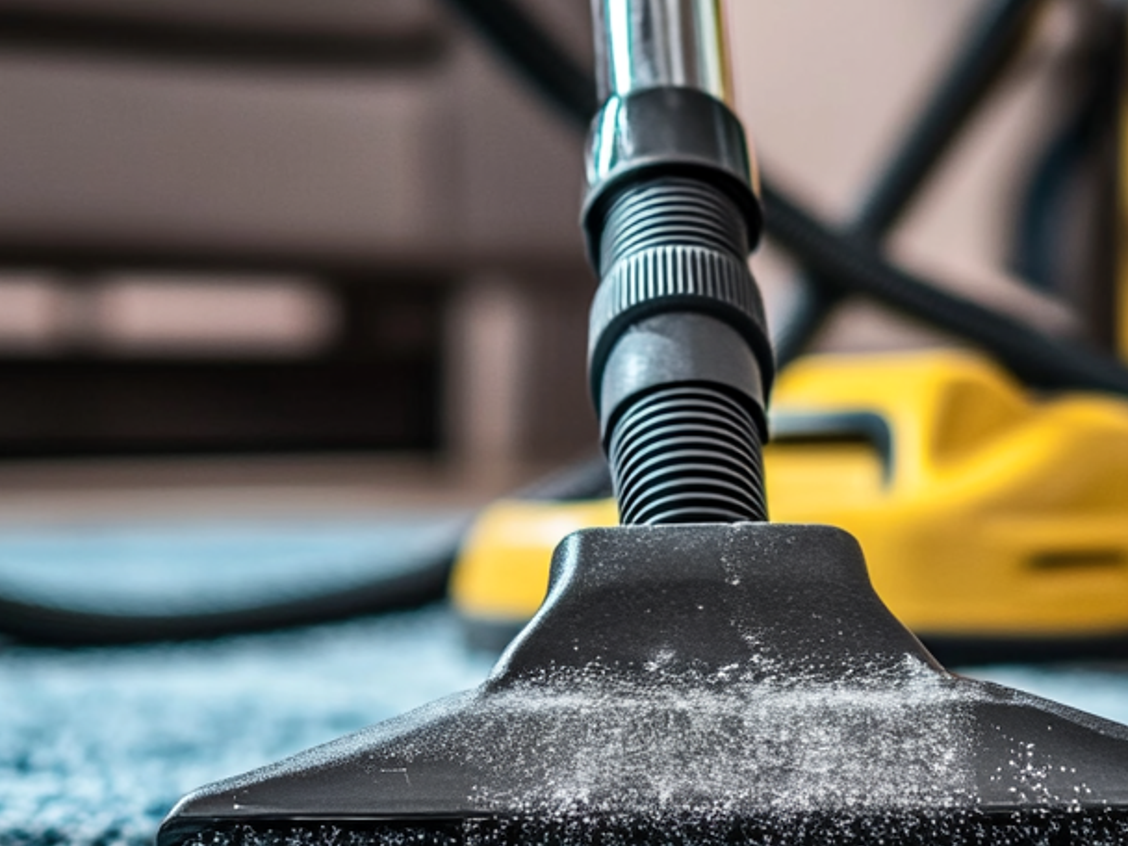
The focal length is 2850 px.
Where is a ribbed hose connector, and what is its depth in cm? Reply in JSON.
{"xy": [681, 357], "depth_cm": 74.2}
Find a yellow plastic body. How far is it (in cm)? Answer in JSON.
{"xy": [956, 511], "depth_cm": 118.2}
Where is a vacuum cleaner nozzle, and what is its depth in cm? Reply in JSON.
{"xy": [750, 789], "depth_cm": 66.1}
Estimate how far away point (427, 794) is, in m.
0.661
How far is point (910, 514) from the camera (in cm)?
117.9
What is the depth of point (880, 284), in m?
1.396
